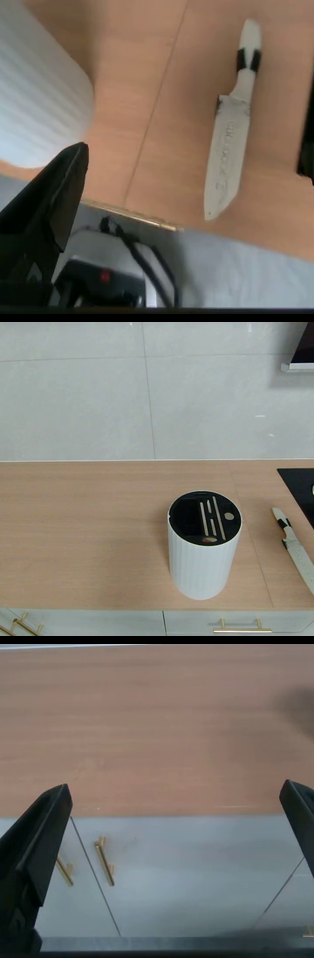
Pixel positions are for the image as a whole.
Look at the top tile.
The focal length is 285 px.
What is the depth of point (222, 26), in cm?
42.7
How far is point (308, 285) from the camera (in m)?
1.008
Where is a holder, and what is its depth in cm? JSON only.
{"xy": [3, 96], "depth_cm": 24.9}
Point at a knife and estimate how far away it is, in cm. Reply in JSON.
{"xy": [232, 144], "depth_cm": 36.7}
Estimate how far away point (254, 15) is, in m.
0.426
